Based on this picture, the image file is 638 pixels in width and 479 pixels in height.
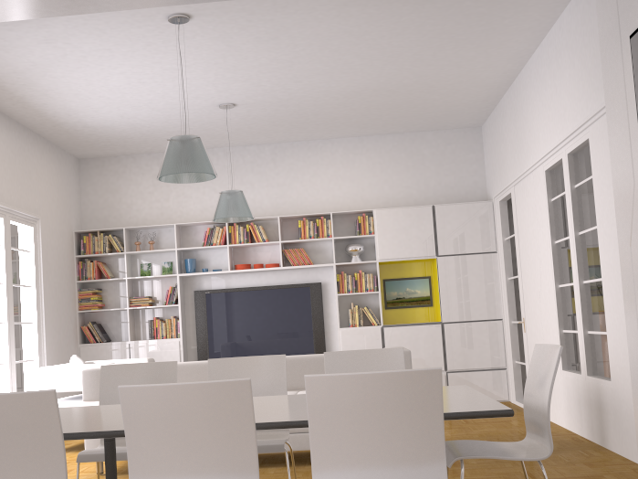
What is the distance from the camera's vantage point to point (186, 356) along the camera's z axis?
34.0 feet

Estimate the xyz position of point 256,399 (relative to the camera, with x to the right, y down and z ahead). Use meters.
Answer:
(-0.32, 0.84, 4.20)

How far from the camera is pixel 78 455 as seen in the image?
431 cm

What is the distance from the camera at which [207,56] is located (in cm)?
715

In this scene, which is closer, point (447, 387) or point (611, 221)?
point (447, 387)

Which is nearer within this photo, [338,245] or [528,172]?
[528,172]

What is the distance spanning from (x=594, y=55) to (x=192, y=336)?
20.6 feet

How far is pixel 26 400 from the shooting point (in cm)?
280

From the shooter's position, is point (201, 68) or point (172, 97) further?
point (172, 97)

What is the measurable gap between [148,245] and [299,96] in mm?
3246

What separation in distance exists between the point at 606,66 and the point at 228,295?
20.3 ft

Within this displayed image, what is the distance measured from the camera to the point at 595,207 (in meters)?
6.24

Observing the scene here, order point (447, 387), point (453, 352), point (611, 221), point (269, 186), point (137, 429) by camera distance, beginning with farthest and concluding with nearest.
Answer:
1. point (269, 186)
2. point (453, 352)
3. point (611, 221)
4. point (447, 387)
5. point (137, 429)

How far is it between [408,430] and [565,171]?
4699mm

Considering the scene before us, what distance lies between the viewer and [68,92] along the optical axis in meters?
7.88

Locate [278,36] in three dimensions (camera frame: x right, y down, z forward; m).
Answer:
(-0.34, -1.69, 6.80)

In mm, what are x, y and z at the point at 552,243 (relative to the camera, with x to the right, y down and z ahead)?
(2151, 41, 7588)

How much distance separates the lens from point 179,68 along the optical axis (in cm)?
741

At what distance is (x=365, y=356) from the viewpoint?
190 inches

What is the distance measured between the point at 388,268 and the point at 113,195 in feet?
12.4

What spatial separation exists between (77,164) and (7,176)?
2.37 meters

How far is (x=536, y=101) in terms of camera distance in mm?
7819

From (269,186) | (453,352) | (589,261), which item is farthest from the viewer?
(269,186)
